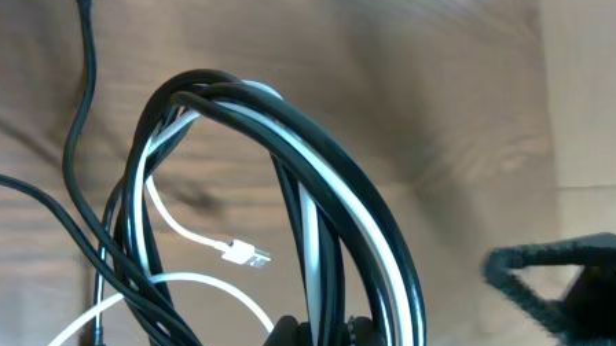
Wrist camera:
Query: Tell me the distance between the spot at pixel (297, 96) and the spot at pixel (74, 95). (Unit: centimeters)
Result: Approx. 16.8 cm.
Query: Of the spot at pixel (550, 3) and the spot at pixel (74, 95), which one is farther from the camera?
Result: The spot at pixel (550, 3).
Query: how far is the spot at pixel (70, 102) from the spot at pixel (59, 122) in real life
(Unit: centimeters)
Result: Approx. 1.3 cm.
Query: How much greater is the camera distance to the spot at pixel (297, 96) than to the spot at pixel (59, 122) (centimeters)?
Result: Approx. 12.6 cm.
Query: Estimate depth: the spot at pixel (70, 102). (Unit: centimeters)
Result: Approx. 24.4 cm.
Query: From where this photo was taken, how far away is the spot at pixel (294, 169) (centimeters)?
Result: Approx. 9.3 cm.
